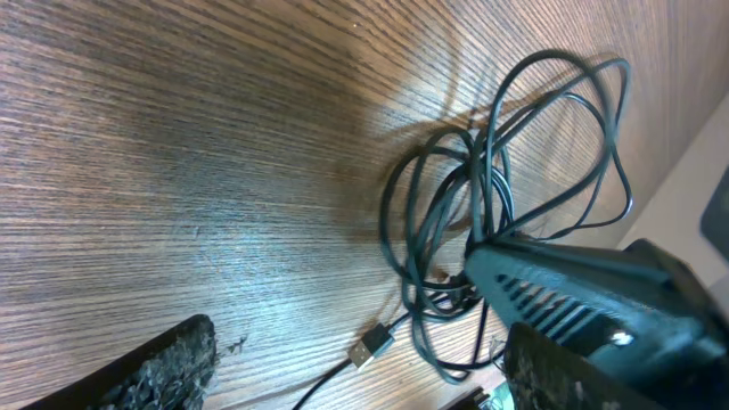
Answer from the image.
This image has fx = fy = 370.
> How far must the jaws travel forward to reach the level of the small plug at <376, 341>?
10.0 centimeters.
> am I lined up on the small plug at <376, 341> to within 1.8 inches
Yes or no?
No.
